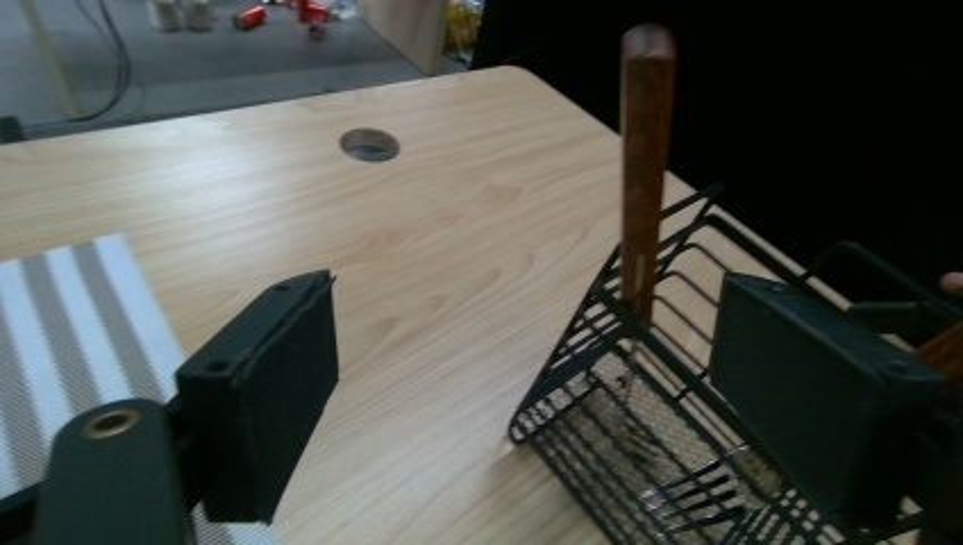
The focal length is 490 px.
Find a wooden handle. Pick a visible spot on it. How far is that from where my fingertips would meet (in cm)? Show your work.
Where the fingertips would meet: at (523, 305), depth: about 11.4 cm
Wooden handle: at (646, 42), depth: about 10.6 cm
Forward = object depth - fingertip depth = 10.6 - 11.4 = -0.8 cm
Right of the fingertips: about 2.6 cm
Down from the fingertips: about -5.7 cm
Distance = sqrt(forward^2 + right^2 + down^2) = sqrt((-0.8)^2 + 2.6^2 + (-5.7)^2) = 6.3 cm
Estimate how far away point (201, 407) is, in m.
0.062
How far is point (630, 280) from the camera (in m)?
0.144
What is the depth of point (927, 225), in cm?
79.3
